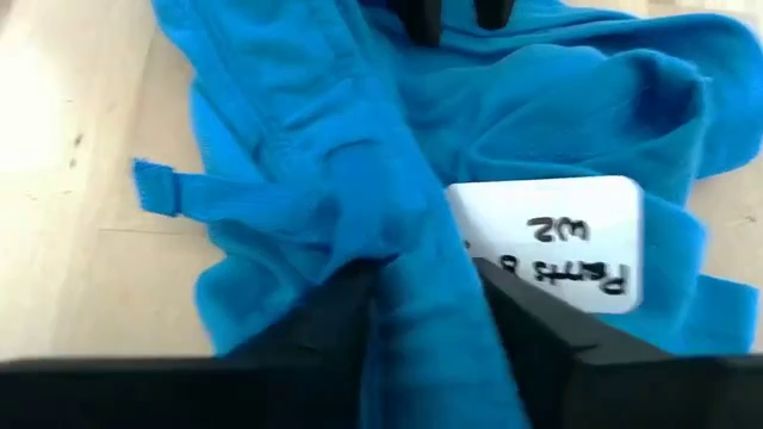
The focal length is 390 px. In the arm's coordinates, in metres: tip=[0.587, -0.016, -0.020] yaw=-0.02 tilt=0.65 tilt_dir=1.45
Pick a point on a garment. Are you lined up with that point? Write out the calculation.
Garment: pixel (398, 255)
Going straight down, the gripper lands at: (417, 280)
Offset right in the picture ≈ -0.008 m
Offset up in the picture ≈ 0.004 m
Picture right, in the arm's axes = (cos(yaw), sin(yaw)) = (cos(-0.02), sin(-0.02)) = (1.000, -0.020)
Picture up, in the arm's axes = (-sin(yaw), cos(yaw)) = (0.020, 1.000)
Move = offset right × picture right + offset up × picture up = -0.008 × (1.000, -0.020) + 0.004 × (0.020, 1.000) = (-0.008, 0.004) m
New position = tip + move = (0.587, -0.016) + (-0.008, 0.004) = (0.579, -0.012) m
Length of the move = √((-0.008)² + 0.004²) = 0.009 m
Lined up (within 0.02 m)? 0.009 < 0.02, so yes
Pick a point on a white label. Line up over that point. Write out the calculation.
White label: pixel (559, 244)
Going straight down, the gripper lands at: (417, 280)
Offset right in the picture ≈ 0.032 m
Offset up in the picture ≈ 0.007 m
Picture right, in the arm's axes = (cos(yaw), sin(yaw)) = (cos(-0.02), sin(-0.02)) = (1.000, -0.020)
Picture up, in the arm's axes = (-sin(yaw), cos(yaw)) = (0.020, 1.000)
Move = offset right × picture right + offset up × picture up = 0.032 × (1.000, -0.020) + 0.007 × (0.020, 1.000) = (0.032, 0.006) m
New position = tip + move = (0.587, -0.016) + (0.032, 0.006) = (0.619, -0.010) m
Length of the move = √(0.032² + 0.006²) = 0.033 m
Lined up before the move (within 0.02 m)? 0.033 ≥ 0.02, so no
